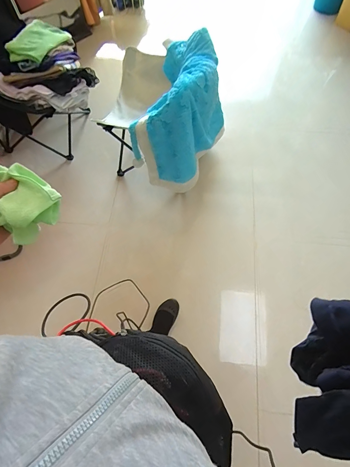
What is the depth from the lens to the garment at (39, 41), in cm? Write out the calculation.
Edge pixels: (10, 61), (62, 30)
Actual span across the line of sight: about 30.5 cm
Apparent span = sqrt((62 - 10)^2 + (61 - 30)^2) = 61 px
Focal length: about 290 px
Distance from the camera = focal length * actual span / apparent span = 290 * 30.5 / 61 = 145.0 cm
